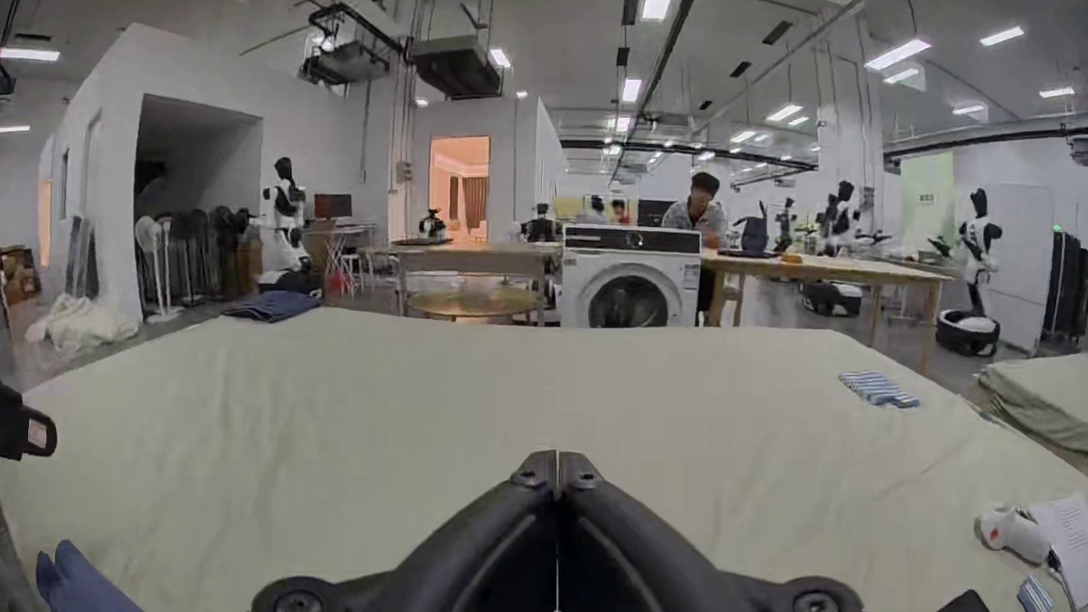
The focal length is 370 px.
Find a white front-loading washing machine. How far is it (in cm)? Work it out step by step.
Position in the image: (619, 275)
Opposite edges: (562, 275), (699, 278)
Apparent size = √((699 - 562)² + (278 - 275)²) = 137 px
True size ≈ 58.1 cm
Depth = focal length × true size / apparent size = 370 × 58.1 / 137 = 156.9 cm
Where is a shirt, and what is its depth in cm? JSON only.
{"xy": [712, 222], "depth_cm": 243.7}
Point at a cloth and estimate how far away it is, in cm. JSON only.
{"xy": [273, 306], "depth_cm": 92.1}
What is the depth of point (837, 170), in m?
5.050
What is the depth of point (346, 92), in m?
5.321
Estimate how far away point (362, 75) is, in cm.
501.7
